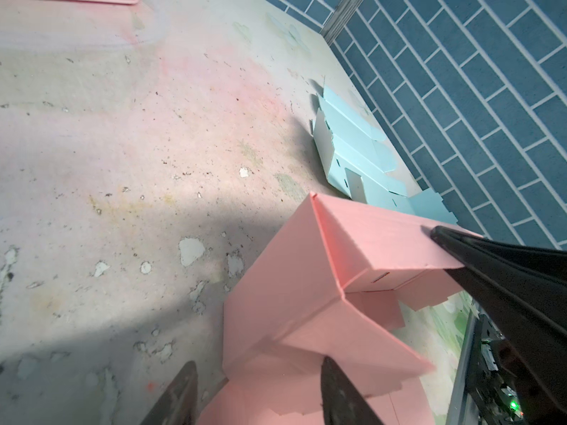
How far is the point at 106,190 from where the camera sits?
0.474ft

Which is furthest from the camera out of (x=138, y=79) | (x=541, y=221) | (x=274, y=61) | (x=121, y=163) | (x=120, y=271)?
(x=541, y=221)

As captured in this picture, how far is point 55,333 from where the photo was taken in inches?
3.85

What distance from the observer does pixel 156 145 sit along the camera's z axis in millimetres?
186

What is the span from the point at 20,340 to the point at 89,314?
0.026 metres

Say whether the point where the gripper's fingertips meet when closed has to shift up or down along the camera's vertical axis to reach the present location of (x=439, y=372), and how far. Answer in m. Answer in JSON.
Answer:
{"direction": "down", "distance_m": 0.124}

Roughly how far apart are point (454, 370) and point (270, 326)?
35.2cm

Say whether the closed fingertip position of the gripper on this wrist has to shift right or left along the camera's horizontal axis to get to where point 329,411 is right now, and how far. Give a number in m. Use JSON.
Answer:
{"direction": "right", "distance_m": 0.026}

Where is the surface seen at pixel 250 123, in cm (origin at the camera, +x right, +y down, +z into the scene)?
(-4.1, -9.8, 28.9)

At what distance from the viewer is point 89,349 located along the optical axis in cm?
10.3

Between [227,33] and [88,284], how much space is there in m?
0.374

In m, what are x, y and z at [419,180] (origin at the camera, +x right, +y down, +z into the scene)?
(0.362, -0.077, 0.700)

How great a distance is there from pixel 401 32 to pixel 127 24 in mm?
683

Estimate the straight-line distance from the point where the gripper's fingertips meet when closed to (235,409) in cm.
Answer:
6.6

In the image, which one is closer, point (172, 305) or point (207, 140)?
point (172, 305)

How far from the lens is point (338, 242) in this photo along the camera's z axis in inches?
3.68

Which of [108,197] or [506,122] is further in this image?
[506,122]

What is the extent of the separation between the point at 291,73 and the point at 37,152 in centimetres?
40.4

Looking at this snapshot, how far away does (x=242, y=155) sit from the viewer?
9.85 inches

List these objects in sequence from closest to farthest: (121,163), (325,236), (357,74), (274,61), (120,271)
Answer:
1. (325,236)
2. (120,271)
3. (121,163)
4. (274,61)
5. (357,74)

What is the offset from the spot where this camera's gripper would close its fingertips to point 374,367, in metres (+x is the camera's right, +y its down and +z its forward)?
(0.047, 0.001, 0.008)

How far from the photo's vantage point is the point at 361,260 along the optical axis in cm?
8.5

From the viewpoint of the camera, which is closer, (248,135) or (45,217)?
(45,217)

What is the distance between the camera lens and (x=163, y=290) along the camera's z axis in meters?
0.138

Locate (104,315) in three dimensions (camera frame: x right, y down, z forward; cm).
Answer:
(-9.5, 5.0, 11.3)

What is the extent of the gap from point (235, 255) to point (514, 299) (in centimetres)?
15.5

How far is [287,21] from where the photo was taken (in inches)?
23.31
